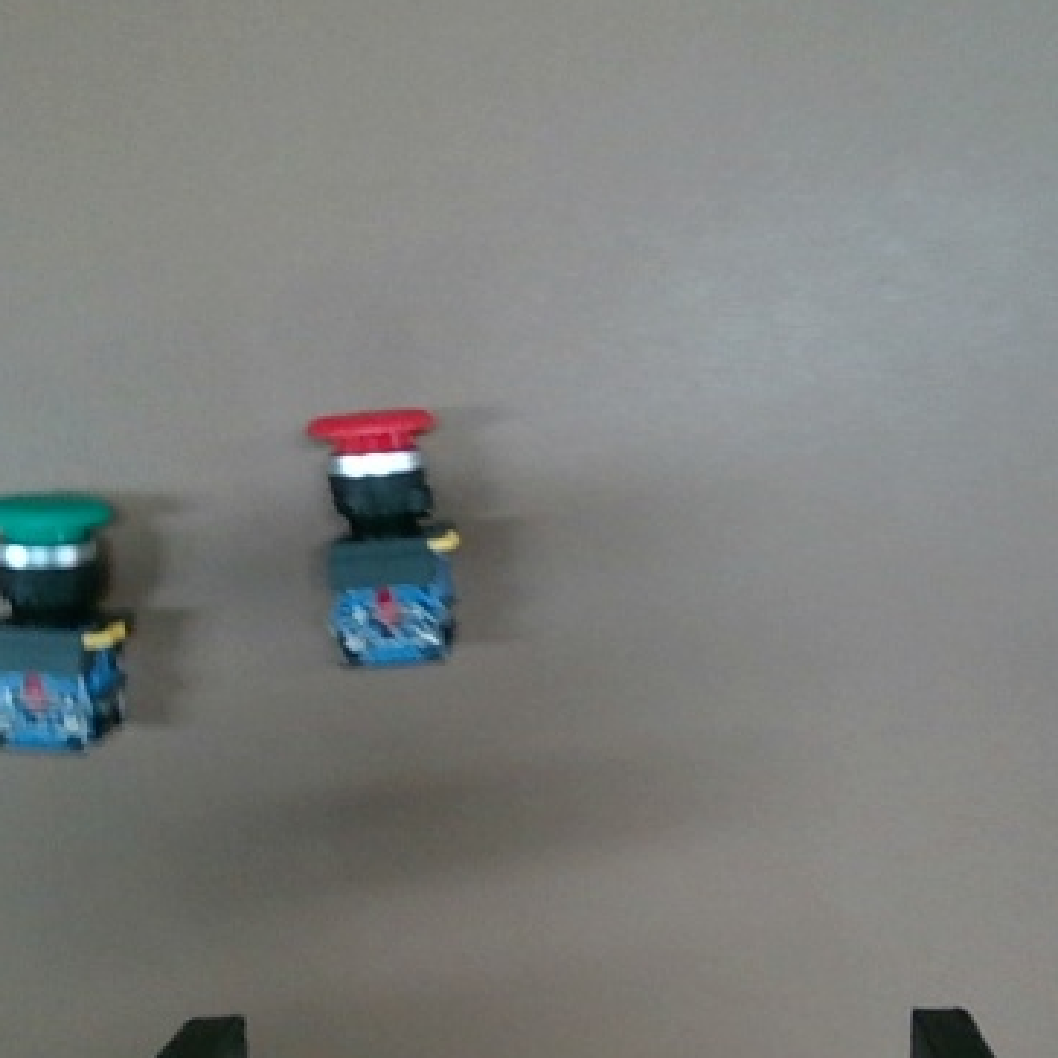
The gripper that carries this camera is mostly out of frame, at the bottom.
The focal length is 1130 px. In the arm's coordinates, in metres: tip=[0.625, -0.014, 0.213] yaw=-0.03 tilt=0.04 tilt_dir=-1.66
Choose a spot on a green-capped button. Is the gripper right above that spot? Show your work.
Green-capped button: at (30, 518)
Spot straight below the gripper: (618, 694)
Gap right in the image ≈ -0.178 m
Gap up in the image ≈ 0.065 m
Image right, in the arm's axes = (cos(yaw), sin(yaw)) = (cos(-0.03), sin(-0.03)) = (1.000, -0.030)
Image up, in the arm's axes = (-sin(yaw), cos(yaw)) = (0.030, 1.000)
Move = gap right × image right + gap up × image up = -0.178 × (1.000, -0.030) + 0.065 × (0.030, 1.000) = (-0.176, 0.070) m
Goal = tip + move = (0.625, -0.014) + (-0.176, 0.070) = (0.449, 0.056) m
Distance to move = √((-0.176)² + 0.070²) = 0.189 m
Lined up (within 0.02 m)? 0.189 ≥ 0.02, so no
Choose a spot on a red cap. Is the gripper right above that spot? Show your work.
Red cap: at (367, 431)
Spot straight below the gripper: (618, 694)
Gap right in the image ≈ -0.075 m
Gap up in the image ≈ 0.090 m
Image right, in the arm's axes = (cos(yaw), sin(yaw)) = (cos(-0.03), sin(-0.03)) = (1.000, -0.030)
Image up, in the arm's axes = (-sin(yaw), cos(yaw)) = (0.030, 1.000)
Move = gap right × image right + gap up × image up = -0.075 × (1.000, -0.030) + 0.090 × (0.030, 1.000) = (-0.072, 0.092) m
Goal = tip + move = (0.625, -0.014) + (-0.072, 0.092) = (0.553, 0.078) m
Distance to move = √((-0.072)² + 0.092²) = 0.117 m
Lined up (within 0.02 m)? 0.117 ≥ 0.02, so no
